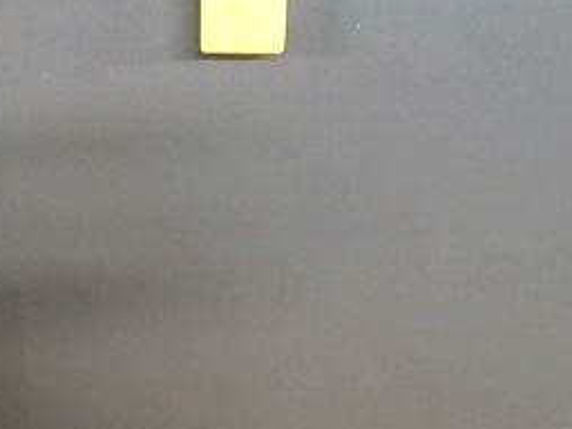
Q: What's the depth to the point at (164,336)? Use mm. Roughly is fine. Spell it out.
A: six hundred five millimetres
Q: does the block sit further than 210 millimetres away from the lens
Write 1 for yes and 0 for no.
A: 1
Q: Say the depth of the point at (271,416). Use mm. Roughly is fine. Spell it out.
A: six hundred twenty-five millimetres
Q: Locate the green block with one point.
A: not in frame
